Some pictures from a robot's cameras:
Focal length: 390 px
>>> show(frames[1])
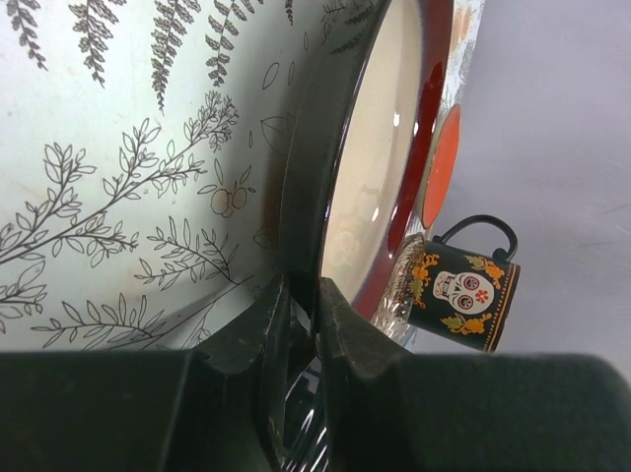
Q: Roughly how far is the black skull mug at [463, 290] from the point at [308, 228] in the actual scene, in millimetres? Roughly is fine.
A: 323mm.
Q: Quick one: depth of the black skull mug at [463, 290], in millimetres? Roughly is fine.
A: 396mm.
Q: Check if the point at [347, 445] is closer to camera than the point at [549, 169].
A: Yes.
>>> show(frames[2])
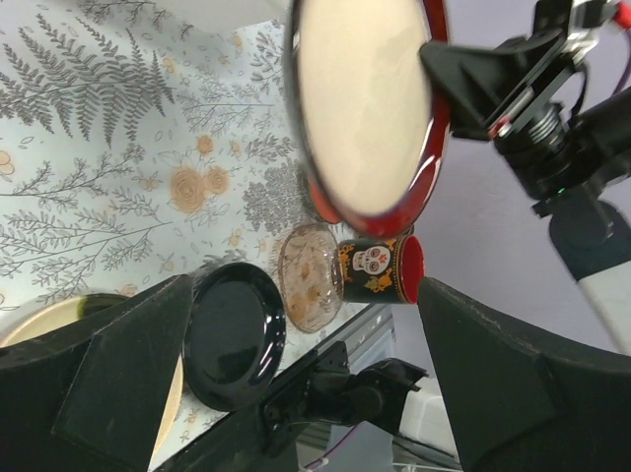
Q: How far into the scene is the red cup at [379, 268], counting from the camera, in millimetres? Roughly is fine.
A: 547mm.
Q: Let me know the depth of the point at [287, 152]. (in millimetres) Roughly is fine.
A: 519mm.
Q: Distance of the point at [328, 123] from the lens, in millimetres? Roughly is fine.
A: 216mm.
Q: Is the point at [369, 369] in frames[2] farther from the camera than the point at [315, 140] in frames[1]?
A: Yes.
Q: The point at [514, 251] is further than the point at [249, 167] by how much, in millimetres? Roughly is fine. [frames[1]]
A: 293mm.
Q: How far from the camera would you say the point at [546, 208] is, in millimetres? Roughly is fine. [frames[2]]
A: 347mm.
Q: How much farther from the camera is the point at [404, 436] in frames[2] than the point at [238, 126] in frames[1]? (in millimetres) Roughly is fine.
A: 292mm.
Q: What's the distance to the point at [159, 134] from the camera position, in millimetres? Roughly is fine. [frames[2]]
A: 356mm.
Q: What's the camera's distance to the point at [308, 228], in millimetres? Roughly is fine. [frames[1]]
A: 121mm.
